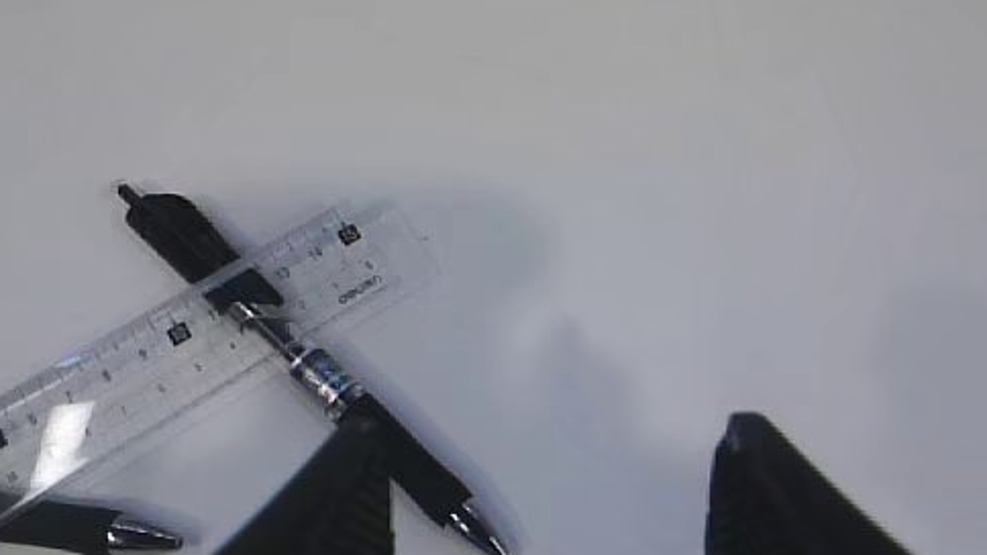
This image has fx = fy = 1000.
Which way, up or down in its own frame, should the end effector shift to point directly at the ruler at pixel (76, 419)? down
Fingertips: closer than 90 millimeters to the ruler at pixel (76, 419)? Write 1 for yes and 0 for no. 0
